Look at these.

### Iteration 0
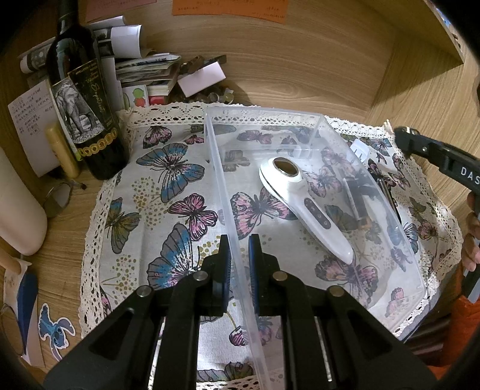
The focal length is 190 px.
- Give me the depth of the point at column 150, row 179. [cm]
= 21.2

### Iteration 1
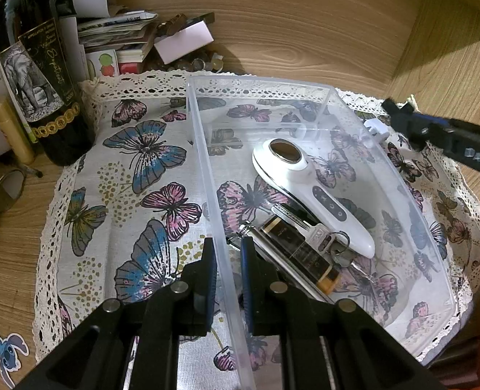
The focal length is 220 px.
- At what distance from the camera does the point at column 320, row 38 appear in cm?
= 31.3

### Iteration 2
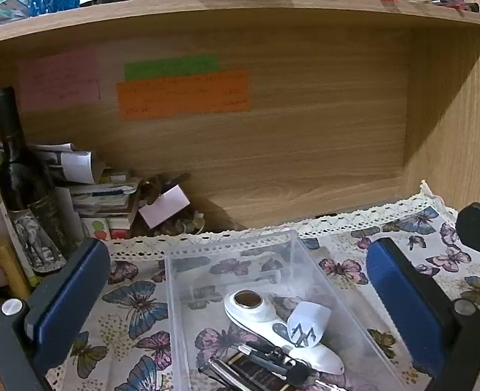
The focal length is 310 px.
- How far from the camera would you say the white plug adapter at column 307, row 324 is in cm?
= 27.2
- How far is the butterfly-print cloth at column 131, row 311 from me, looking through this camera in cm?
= 35.5
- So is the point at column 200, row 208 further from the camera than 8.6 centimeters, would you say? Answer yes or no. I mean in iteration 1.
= Yes
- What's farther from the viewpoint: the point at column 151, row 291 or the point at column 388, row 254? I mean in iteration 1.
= point at column 388, row 254
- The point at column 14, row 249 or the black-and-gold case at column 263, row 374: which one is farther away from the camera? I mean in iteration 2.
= point at column 14, row 249
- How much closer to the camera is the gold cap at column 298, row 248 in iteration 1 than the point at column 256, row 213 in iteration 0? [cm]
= 3.2
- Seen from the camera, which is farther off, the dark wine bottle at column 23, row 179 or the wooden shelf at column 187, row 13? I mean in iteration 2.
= dark wine bottle
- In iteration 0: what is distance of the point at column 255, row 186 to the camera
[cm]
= 22.5
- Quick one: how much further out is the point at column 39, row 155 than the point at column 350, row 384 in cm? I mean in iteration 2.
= 7.2
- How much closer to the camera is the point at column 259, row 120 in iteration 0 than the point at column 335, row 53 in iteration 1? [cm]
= 12.2
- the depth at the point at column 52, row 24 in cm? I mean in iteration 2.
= 20.5
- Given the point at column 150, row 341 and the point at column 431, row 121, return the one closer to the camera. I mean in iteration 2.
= point at column 150, row 341
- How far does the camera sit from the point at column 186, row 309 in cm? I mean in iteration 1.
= 7.1
